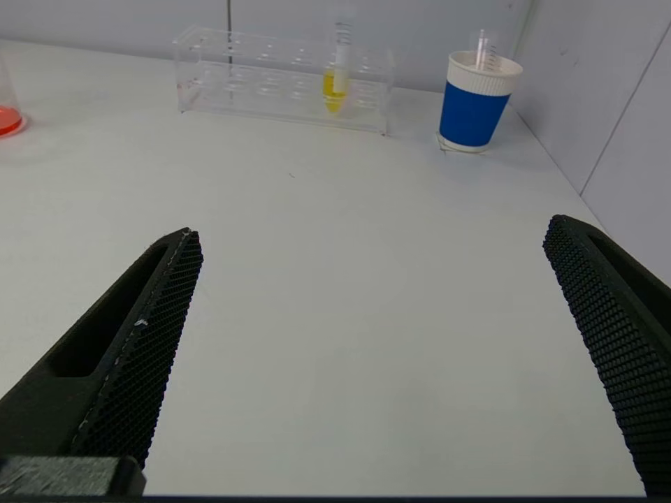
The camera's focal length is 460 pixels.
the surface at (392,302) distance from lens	30.9 centimeters
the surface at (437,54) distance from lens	65.2 centimeters
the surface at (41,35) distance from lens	64.3 centimeters
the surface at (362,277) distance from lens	32.7 centimeters
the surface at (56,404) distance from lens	7.2 centimeters
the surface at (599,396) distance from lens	26.6 centimeters
